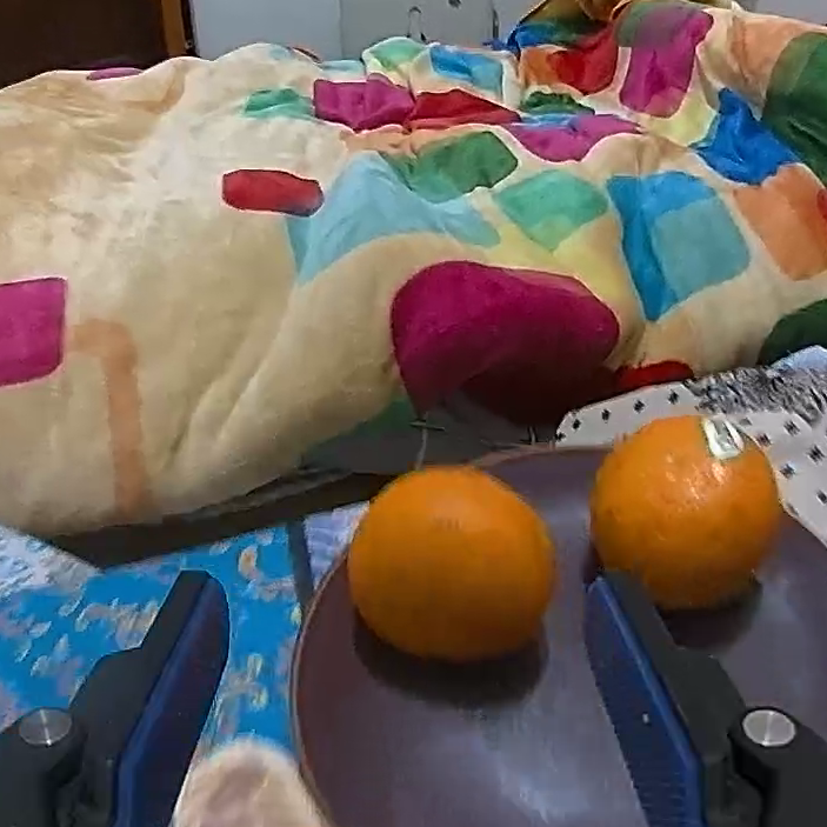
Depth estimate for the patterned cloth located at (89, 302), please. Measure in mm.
451 millimetres.

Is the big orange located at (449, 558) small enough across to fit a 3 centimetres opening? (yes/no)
No.

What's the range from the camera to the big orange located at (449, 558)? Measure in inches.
8.0 inches.

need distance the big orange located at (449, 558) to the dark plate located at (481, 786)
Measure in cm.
7.1 centimetres.

